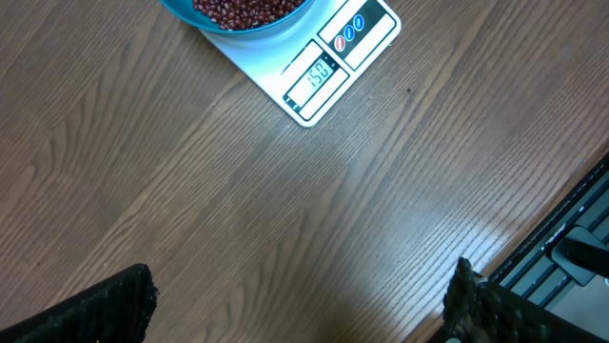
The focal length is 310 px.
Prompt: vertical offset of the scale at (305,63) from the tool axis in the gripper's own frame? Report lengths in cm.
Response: 3.2cm up

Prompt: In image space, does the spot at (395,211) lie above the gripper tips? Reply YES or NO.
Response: YES

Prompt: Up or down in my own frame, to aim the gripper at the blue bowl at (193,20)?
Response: up

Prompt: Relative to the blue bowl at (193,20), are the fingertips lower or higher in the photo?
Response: lower

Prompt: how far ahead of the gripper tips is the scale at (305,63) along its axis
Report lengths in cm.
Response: 27.4cm

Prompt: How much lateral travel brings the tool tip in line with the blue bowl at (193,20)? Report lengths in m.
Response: 0.098m left

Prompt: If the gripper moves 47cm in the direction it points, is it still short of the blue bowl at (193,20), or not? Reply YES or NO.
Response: NO

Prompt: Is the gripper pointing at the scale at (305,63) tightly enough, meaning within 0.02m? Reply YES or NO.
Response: NO

